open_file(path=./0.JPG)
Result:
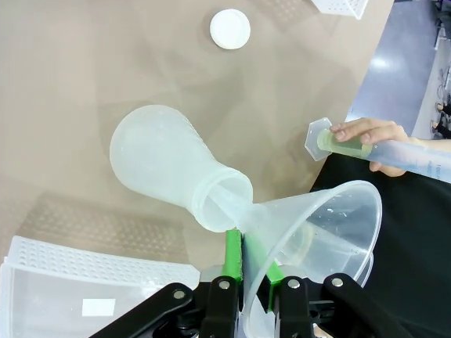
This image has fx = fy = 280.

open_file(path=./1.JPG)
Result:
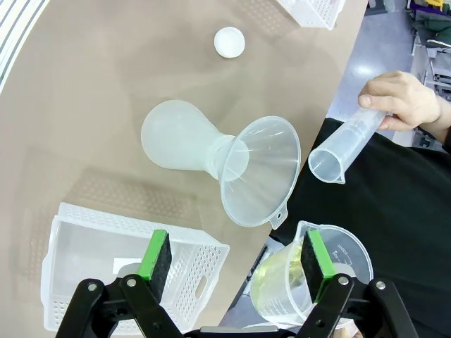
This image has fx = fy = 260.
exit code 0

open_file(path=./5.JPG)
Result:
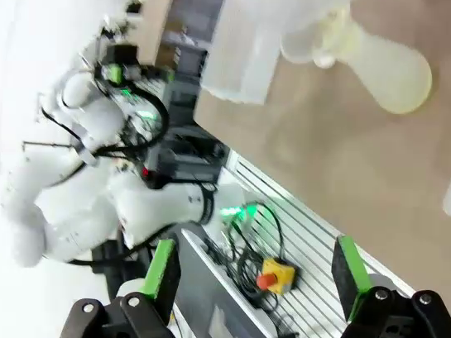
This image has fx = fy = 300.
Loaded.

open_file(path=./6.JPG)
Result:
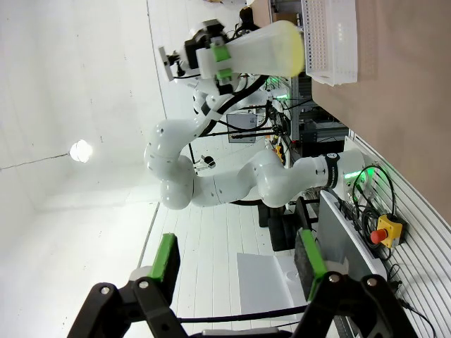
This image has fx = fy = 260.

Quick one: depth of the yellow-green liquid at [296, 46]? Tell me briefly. 0.38 m from the camera.
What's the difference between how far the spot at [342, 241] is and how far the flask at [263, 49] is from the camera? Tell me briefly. Around 0.55 m, I think.
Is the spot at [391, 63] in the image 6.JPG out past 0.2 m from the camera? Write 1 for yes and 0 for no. 1
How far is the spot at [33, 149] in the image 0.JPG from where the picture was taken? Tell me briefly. 0.25 m from the camera.
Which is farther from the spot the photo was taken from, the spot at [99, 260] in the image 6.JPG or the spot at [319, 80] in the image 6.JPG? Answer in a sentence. The more distant is the spot at [99, 260] in the image 6.JPG.
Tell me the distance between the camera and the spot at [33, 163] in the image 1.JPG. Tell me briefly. I'd say 0.28 m.
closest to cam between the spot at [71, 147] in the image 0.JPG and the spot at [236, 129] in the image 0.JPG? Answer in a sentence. The closer one is the spot at [71, 147] in the image 0.JPG.
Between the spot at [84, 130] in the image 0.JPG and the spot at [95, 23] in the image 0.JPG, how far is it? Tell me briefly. Around 0.12 m.
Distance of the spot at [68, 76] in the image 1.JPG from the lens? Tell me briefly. 0.28 m from the camera.
